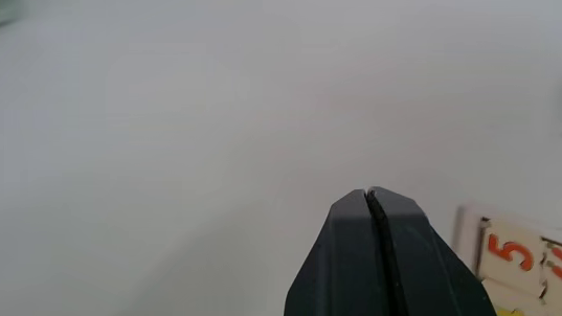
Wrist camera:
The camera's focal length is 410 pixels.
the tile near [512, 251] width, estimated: 3 centimeters
